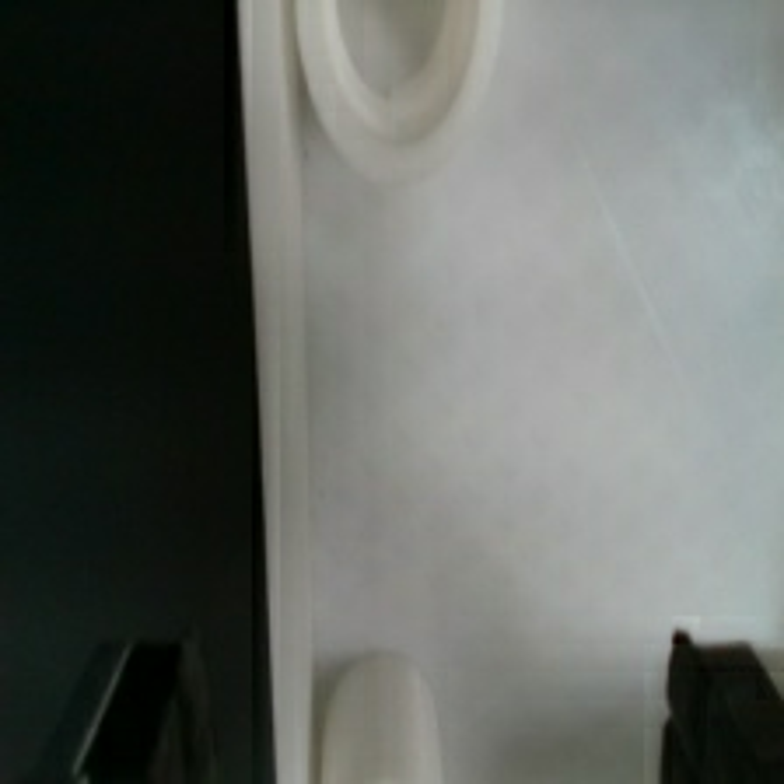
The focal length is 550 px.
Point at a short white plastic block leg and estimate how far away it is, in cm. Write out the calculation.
Location: (383, 729)
Opposite edges: (327, 719), (435, 719)
Size in pixels = 435 - 327 = 108 px
Actual size ≈ 3.0 cm
Depth = focal length * actual size / size in pixels = 550 * 3.0 / 108 = 15.3 cm
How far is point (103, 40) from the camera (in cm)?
11.4
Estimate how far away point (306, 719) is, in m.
0.143
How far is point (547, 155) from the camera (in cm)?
12.3
